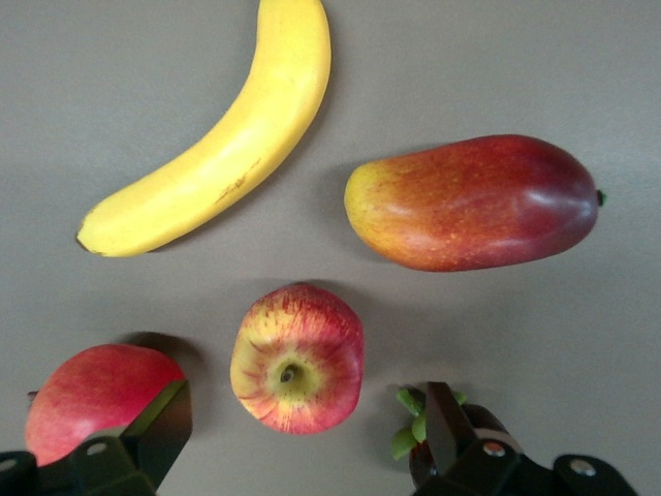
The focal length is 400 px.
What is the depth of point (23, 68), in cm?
23.2
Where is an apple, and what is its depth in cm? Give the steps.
Pixel: (296, 357)
Edges: (236, 346), (361, 371)
Span in pixels = √((361 - 236)² + (371 - 346)²) = 127 px
Real span ≈ 6.1 cm
Distance from the camera = focal length · real span / span in pixels = 400 · 6.1 / 127 = 19.2 cm
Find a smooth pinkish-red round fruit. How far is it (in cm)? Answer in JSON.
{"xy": [99, 390], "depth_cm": 20.0}
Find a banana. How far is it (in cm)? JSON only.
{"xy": [184, 193], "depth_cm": 20.2}
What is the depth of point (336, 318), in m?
0.195
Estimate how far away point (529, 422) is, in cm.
25.3
